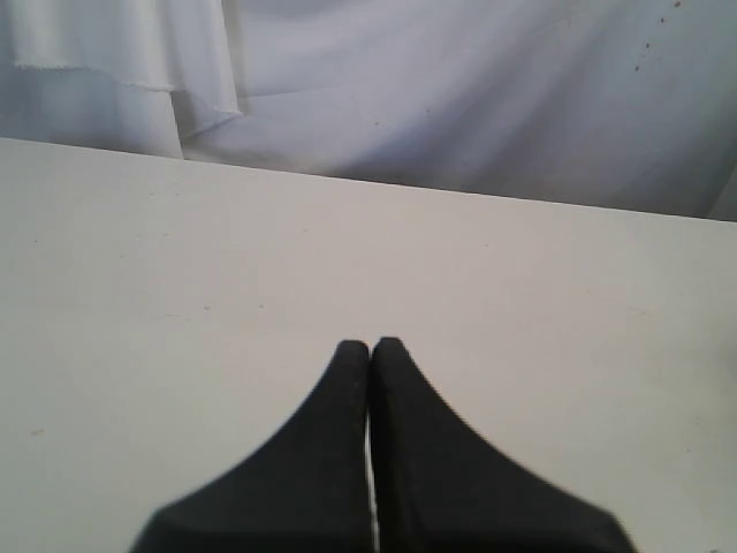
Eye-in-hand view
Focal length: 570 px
Question: quick q: the spot at <473, 309> under 40 centimetres from the cam? Answer yes or no.
Answer: no

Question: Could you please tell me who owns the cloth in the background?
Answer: Sorry, the photo can't show that.

Question: how much deeper in the frame is the spot at <194, 331> than the spot at <632, 445>
[cm] No need to be exact. Spell it out.
Answer: six centimetres

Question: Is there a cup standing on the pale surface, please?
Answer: No, there is no cup on the surface.

Question: Which lies at the greater depth: the table near <174, 252> or the spot at <561, 150>?
Answer: the spot at <561, 150>

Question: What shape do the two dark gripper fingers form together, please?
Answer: Roughly a triangle, pointing upward.

